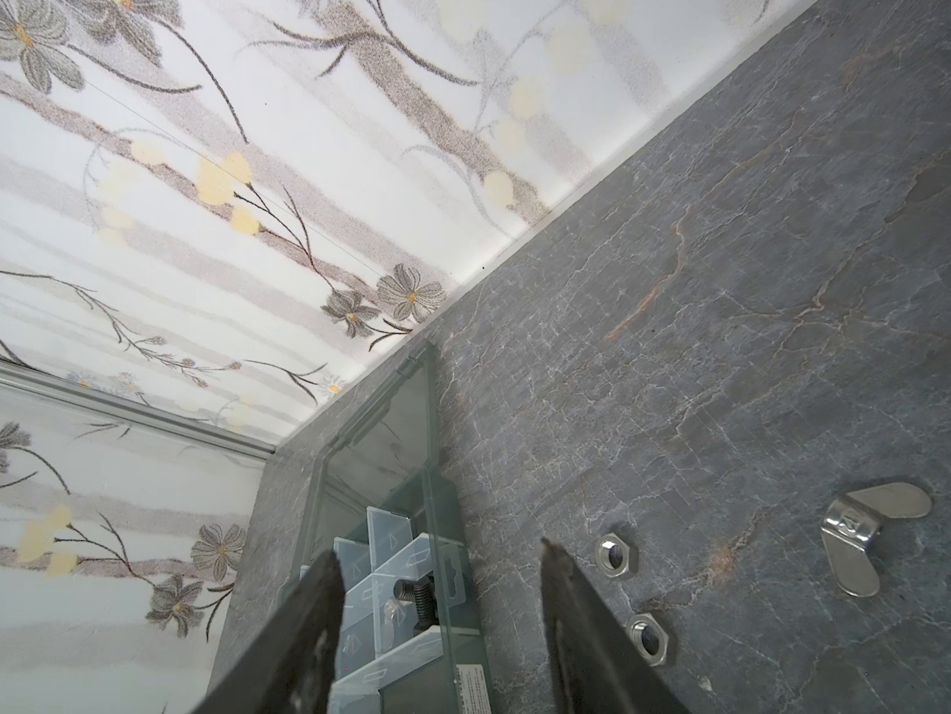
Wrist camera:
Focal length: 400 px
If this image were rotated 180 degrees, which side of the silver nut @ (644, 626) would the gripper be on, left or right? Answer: right
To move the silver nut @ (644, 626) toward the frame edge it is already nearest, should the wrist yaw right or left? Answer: left
